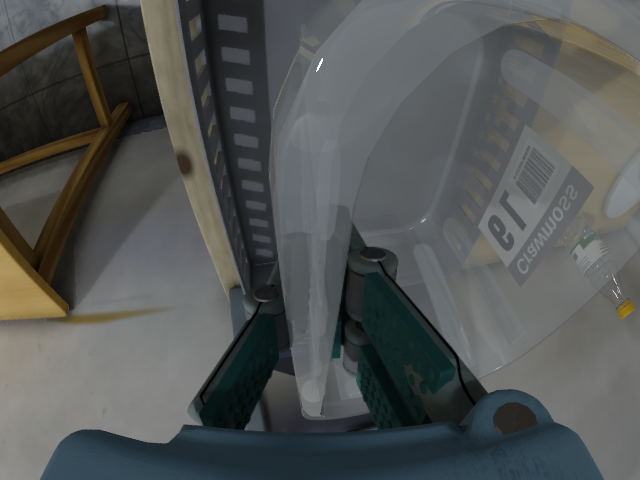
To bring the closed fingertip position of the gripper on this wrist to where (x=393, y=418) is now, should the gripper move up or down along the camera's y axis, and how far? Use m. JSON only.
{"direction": "down", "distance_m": 0.034}

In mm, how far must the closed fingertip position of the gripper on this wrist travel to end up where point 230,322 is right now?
349

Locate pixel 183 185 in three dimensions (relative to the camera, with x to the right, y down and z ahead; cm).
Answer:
(-30.2, -12.0, 64.0)

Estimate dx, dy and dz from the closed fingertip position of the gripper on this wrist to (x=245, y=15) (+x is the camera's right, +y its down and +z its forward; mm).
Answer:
(-49, -162, 38)

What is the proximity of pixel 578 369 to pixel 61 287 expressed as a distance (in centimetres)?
94.1

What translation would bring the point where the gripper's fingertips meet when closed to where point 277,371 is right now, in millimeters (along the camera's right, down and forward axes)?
(-50, 148, 225)

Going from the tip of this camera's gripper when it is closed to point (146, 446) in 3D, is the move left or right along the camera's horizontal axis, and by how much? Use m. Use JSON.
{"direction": "left", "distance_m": 0.023}

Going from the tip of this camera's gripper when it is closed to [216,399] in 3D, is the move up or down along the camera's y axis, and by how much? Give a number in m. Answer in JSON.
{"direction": "down", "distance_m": 0.022}

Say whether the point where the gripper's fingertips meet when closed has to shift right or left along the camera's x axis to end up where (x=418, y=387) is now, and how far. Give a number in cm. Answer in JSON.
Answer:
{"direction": "right", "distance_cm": 2.1}

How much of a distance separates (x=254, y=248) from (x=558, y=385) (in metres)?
0.501

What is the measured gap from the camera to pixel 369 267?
0.083 metres

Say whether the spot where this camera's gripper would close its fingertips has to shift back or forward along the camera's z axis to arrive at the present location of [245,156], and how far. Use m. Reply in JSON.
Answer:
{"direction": "forward", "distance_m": 0.125}

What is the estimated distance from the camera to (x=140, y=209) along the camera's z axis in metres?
0.590

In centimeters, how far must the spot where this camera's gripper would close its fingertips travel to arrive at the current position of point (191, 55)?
13.0

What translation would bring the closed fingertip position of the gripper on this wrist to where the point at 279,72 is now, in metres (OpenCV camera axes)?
(-0.029, -0.134, 0.076)

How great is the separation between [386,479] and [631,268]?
90.9 cm

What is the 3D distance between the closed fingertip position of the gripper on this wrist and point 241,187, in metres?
0.176

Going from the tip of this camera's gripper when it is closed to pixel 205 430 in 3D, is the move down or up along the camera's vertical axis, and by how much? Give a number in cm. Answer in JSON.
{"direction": "down", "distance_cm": 1.8}

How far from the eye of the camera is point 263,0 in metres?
0.162

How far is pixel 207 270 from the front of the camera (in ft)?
1.623
